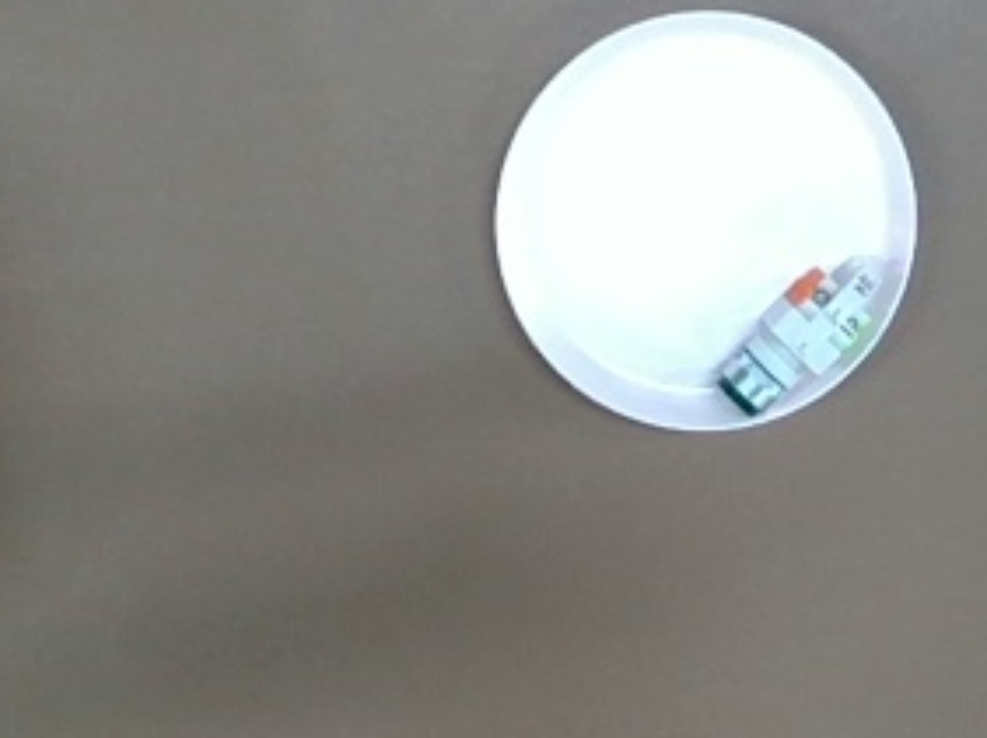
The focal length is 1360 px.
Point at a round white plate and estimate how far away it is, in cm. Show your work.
Position in the image: (705, 162)
Edges: (498, 220), (915, 220)
Size in pixels = 915 - 498 = 417 px
True size ~ 18.5 cm
Distance = focal length * true size / size in pixels = 1360 * 18.5 / 417 = 60.3 cm
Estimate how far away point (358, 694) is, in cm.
64.8
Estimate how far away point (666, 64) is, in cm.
60.3
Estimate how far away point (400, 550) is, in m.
0.638
